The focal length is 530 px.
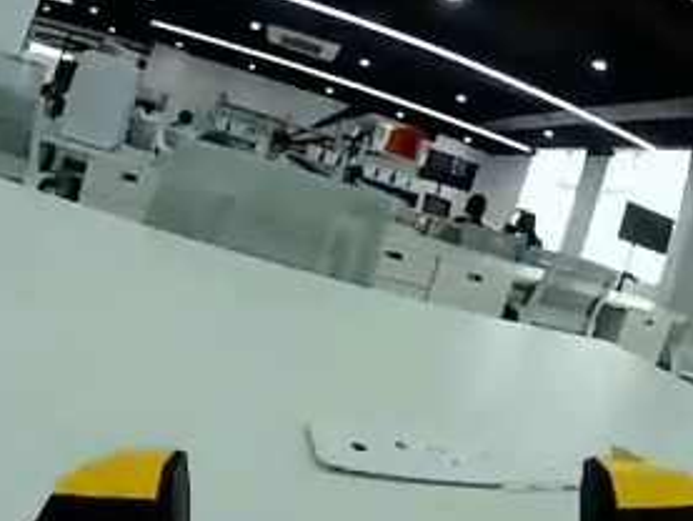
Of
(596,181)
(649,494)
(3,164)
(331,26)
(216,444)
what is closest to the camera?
(649,494)

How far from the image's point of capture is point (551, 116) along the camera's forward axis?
500.7cm

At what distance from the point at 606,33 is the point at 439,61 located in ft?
5.409

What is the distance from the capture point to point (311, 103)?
15.668ft

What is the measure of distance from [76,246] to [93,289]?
0.153m

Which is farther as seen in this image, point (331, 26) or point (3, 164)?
point (331, 26)

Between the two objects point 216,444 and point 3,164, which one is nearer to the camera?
point 216,444

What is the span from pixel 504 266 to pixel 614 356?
63.93 inches

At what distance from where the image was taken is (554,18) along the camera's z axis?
3756 millimetres

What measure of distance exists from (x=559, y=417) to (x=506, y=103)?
16.378 ft

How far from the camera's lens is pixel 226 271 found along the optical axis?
72.3cm

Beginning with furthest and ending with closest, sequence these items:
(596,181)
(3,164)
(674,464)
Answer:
(596,181) → (3,164) → (674,464)

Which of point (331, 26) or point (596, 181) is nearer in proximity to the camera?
point (331, 26)

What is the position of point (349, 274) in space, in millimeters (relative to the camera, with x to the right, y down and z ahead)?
(5, 26, 993)

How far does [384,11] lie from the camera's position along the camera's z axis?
455.7 cm

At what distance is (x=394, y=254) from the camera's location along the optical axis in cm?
231.6

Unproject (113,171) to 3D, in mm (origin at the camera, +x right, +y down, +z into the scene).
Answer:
(-987, -353, 2055)

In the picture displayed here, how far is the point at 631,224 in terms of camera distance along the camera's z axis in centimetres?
411.2

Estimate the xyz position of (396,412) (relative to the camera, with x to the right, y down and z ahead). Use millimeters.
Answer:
(39, 123, 414)

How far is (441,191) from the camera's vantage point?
4.850m

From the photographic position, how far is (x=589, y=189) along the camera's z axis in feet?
17.495

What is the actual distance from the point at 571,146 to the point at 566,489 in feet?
18.642

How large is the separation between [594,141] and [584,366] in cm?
517.4
